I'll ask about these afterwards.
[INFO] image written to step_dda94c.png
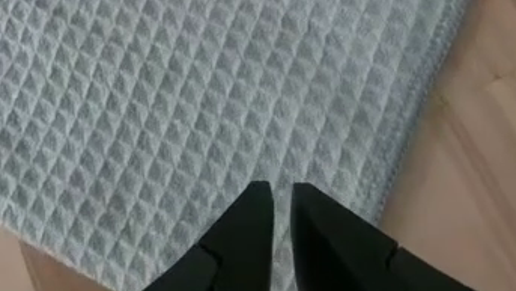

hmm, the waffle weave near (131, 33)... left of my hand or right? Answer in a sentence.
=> In the photo, the waffle weave near (131, 33) is found to the left of the gripper.
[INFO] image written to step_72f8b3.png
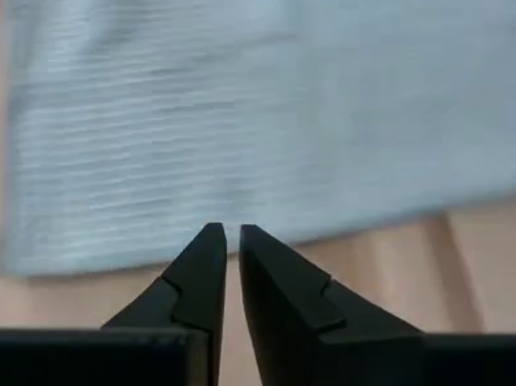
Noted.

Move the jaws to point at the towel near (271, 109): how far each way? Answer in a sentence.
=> To center the towel near (271, 109) on the tool axis, the gripper moves 3.2 centimeters right and 1.0 centimeters up.
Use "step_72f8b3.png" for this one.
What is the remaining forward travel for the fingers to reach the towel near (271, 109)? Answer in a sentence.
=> Along the tool axis, the towel near (271, 109) sits beyond the tool tip by 14.4 centimeters.
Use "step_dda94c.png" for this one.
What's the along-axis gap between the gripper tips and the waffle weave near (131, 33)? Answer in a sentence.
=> The forward offset of the waffle weave near (131, 33) from the gripper's fingertips along the tool axis is 7.6 centimeters.
